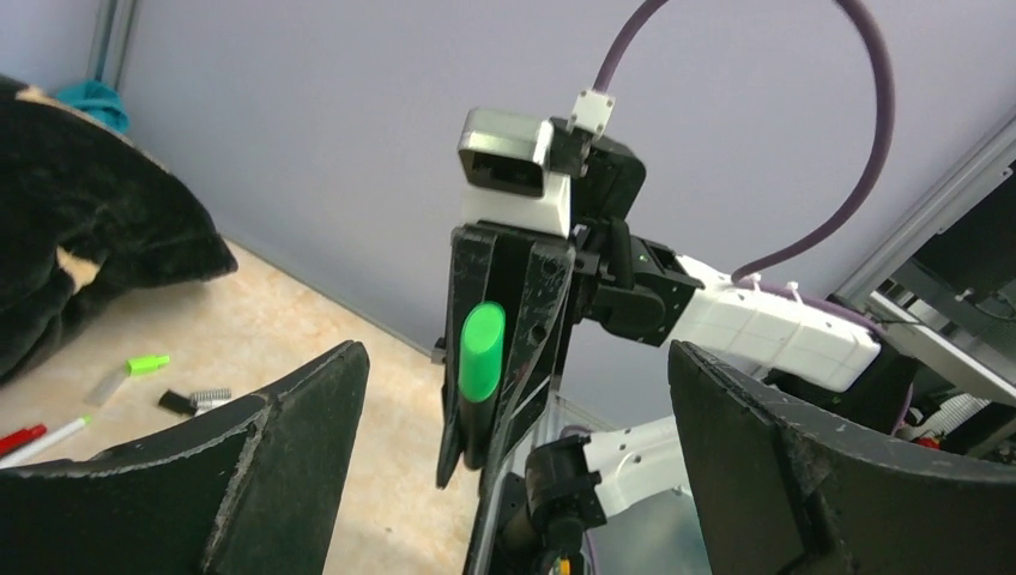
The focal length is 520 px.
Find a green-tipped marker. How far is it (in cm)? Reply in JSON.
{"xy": [481, 340], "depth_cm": 19.9}
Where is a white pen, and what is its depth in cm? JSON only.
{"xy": [76, 425], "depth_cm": 42.0}
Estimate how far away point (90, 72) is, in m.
0.70
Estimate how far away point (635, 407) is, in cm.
84.3
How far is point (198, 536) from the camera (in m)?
0.07
